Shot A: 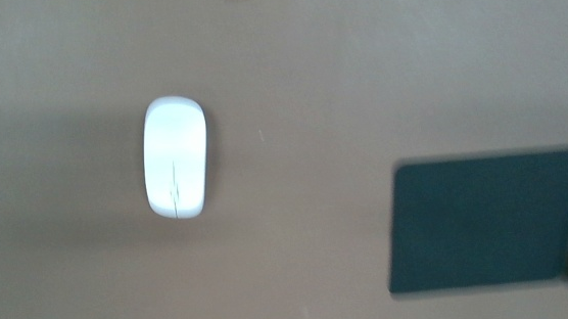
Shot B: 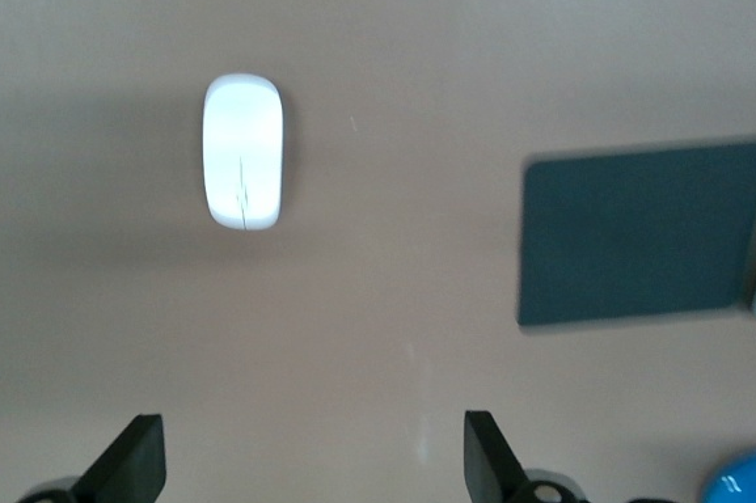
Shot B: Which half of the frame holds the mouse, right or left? left
